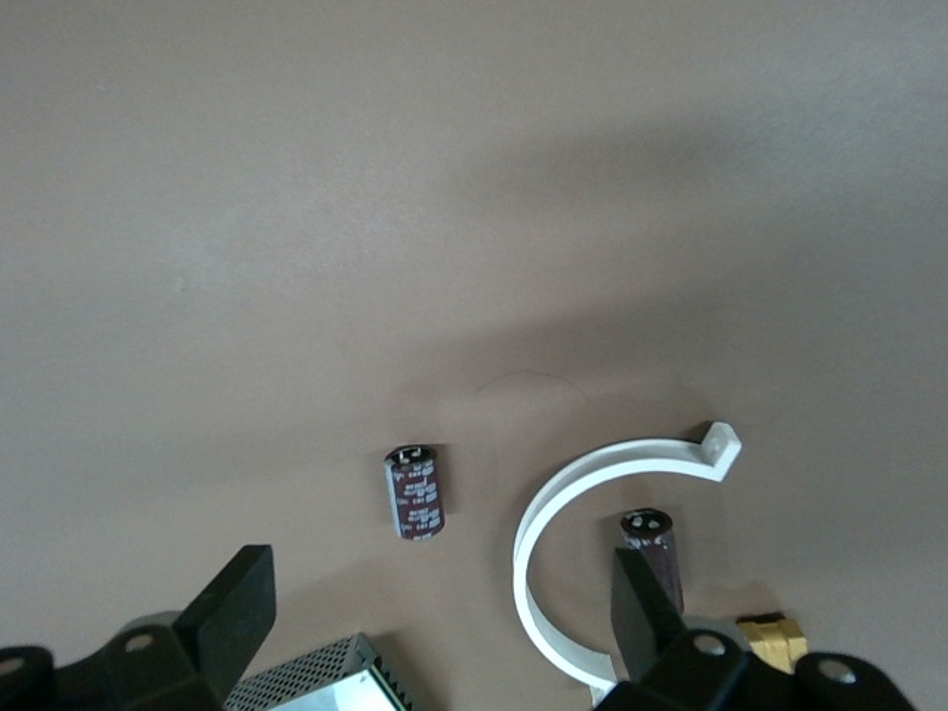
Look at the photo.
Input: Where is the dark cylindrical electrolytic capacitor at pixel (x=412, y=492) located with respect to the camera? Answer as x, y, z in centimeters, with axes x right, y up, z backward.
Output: (-3.6, -7.2, -31.6)
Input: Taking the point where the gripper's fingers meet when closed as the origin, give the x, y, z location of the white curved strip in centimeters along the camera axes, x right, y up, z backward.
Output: (13.5, 0.8, -15.1)
